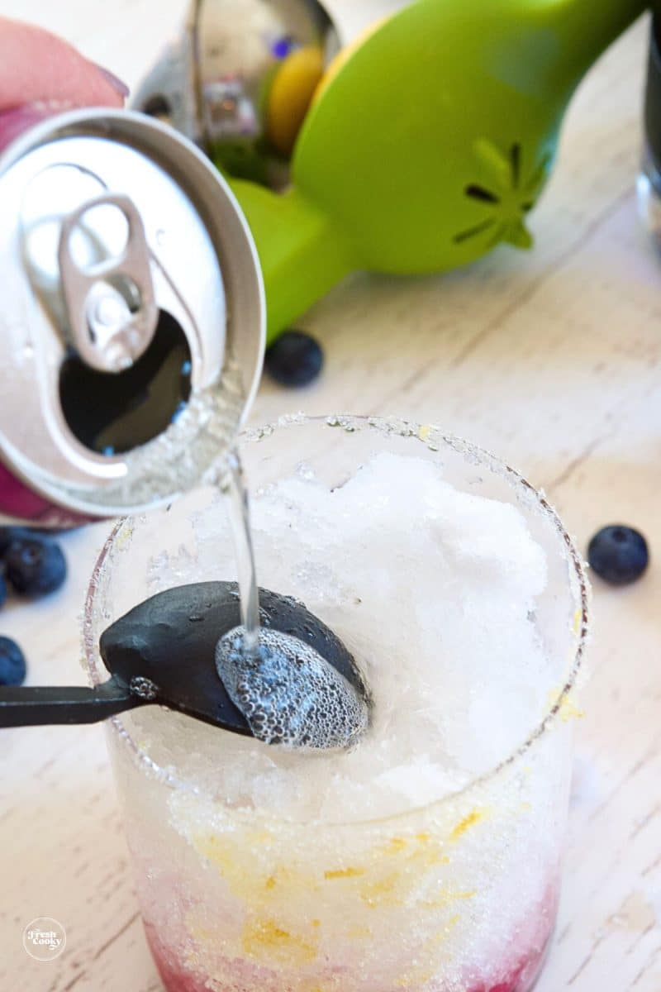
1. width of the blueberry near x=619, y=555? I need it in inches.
0.5 inches
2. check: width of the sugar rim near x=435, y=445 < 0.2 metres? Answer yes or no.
yes
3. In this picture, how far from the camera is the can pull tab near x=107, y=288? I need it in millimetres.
255 millimetres
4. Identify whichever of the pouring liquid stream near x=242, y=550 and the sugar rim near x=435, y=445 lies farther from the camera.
the sugar rim
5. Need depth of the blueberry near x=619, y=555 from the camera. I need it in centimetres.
39.2 centimetres
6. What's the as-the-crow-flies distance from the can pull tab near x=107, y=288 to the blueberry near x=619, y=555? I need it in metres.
0.171 metres
